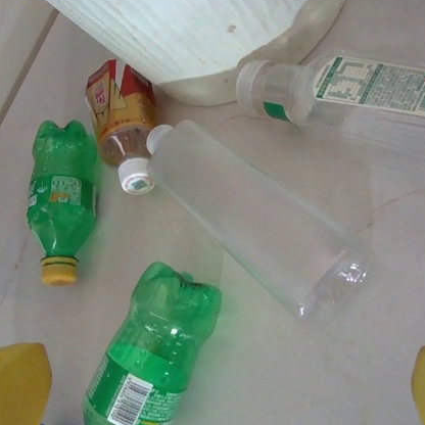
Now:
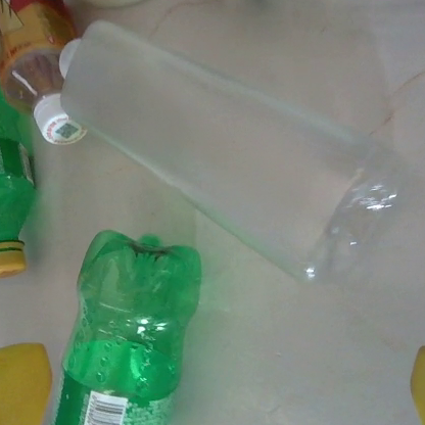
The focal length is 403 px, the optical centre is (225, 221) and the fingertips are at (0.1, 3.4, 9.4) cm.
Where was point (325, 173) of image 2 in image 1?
[321, 249]
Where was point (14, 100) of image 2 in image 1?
[105, 155]
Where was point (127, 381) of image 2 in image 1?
[155, 372]
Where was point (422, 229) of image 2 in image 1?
[380, 301]
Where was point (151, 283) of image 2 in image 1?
[188, 304]
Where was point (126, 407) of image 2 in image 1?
[150, 391]
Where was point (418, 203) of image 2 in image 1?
[380, 283]
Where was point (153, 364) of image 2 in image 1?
[176, 364]
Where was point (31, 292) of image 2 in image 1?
[73, 300]
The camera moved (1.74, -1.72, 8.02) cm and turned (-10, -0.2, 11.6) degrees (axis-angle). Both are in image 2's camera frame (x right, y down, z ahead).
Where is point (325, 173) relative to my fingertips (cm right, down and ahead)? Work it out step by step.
Same point in image 1: (321, 249)
Lens distortion: small
Corrected for the turn = (321, 249) rotated by (10, 0.2, -11.6) degrees = (320, 159)
Parallax in y = 159 − 173 = -14 px
Pixels from centre = 159 − 221 = -62 px
Depth = (focal length × move down − pixels from centre × move ahead) / parallax = (403 × (-1.72) − (-62) × 8.02) / (-14) = (-693.16 − (-497.24)) / (-14) = -195.92 / (-14) = 14.0 cm
Right of the camera = (x − centre x) × depth / focal length = (325 − 225) × 14.0 / 403 = 3.5 cm
Down from the camera = (y − centre y) × depth / focal length = (173 − 221) × 14.0 / 403 = -1.7 cm
Offset = (right, down, depth) − fingertips = (3.5, -1.7, 14.0) − (0.1, 3.4, 9.4) = (3.4, -5.1, 4.6) cm
Would closing now pinch that exact spot? no
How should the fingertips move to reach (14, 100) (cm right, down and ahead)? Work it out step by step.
Same point in image 1: (105, 155)
Lens distortion: small
Corrected for the turn = (105, 155) rotated by (10, 0.2, -11.6) degrees = (83, 107)
Parallax in x = 83 − 14 = 69 px
Pixels from centre = 83 − 225 = -142 px
Depth = (focal length × move right − pixels from centre × move ahead) / parallax = (403 × 1.74 − (-142) × 8.02) / 69 = (701.22 − (-1138.84)) / 69 = 1840.06 / 69 = 26.7 cm
Right of the camera = (x − centre x) × depth / focal length = (14 − 225) × 26.7 / 403 = -14.0 cm
Down from the camera = (y − centre y) × depth / focal length = (100 − 221) × 26.7 / 403 = -8.0 cm
Offset = (right, down, depth) − fingertips = (-14.0, -8.0, 26.7) − (0.1, 3.4, 9.4) = (-14.1, -11.4, 17.3) cm
Would closing now pinch that exact spot? no
